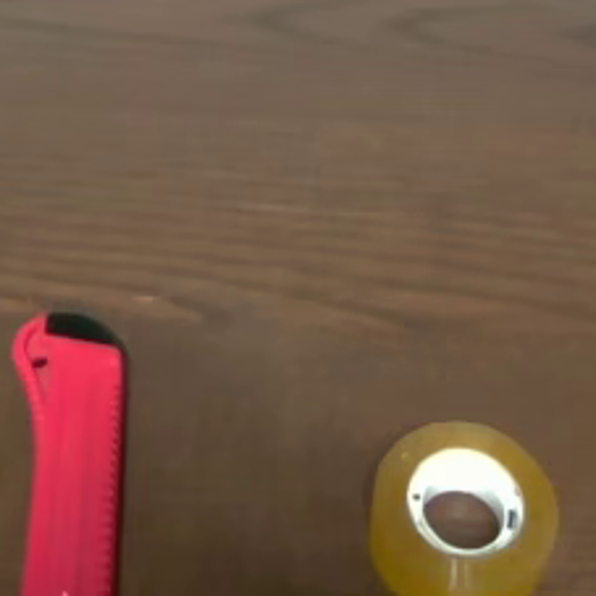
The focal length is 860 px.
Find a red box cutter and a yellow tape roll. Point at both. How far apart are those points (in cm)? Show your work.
Red box cutter: at (66, 353), depth ≈ 28.8 cm
Yellow tape roll: at (463, 578), depth ≈ 23.4 cm
Offset in the image plane ≈ 13.6 cm
Depth offset = 28.8 - 23.4 = 5.4 cm
Total distance = √(offset in the image plane² + depth offset²) = √(13.6² + 5.4²) = 14.6 cm
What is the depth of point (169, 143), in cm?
41.5
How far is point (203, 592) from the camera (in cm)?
24.3
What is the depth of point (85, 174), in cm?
39.3
